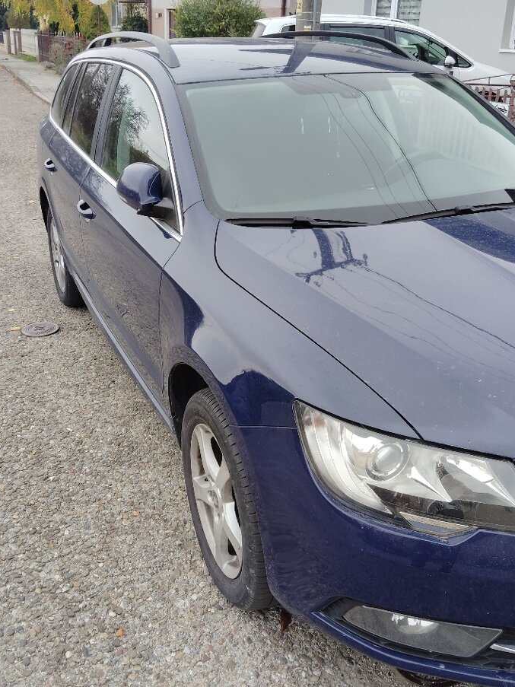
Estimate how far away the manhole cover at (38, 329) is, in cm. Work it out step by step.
Opposite edges: (21, 332), (59, 326)
Real span ~ 24.8 cm
Span in the image = sqrt((59 - 21)**2 + (332 - 326)**2) = 38 px
Focal length ~ 760 px
Distance from the camera = focal length * real span / span in the image = 760 * 24.8 / 38 = 496.0 cm
